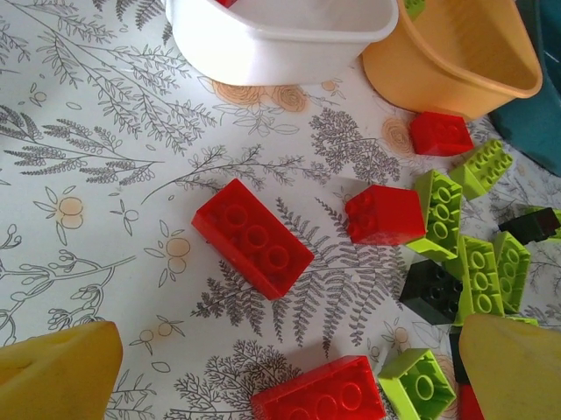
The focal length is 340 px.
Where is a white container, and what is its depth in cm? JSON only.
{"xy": [256, 43], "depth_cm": 19.4}
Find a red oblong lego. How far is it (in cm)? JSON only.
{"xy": [234, 222], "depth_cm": 18.5}
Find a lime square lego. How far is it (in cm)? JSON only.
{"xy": [414, 382], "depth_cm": 19.5}
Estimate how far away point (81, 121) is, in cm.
19.3
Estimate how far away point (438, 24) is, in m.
0.387
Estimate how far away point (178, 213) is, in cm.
19.7
